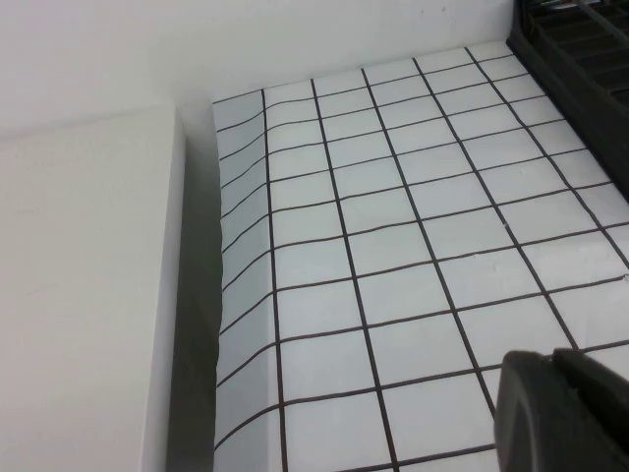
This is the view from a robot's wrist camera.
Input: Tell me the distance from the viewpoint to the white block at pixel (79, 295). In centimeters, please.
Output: 39.8 cm.
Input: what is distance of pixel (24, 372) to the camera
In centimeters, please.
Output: 35.5 cm.
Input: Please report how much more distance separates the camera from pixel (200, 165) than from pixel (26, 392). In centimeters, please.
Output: 27.6 cm.
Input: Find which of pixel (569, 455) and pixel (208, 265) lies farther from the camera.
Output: Pixel (208, 265).
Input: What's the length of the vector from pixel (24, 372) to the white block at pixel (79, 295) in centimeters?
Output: 6.2 cm.
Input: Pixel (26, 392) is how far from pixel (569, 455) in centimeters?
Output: 33.6 cm.
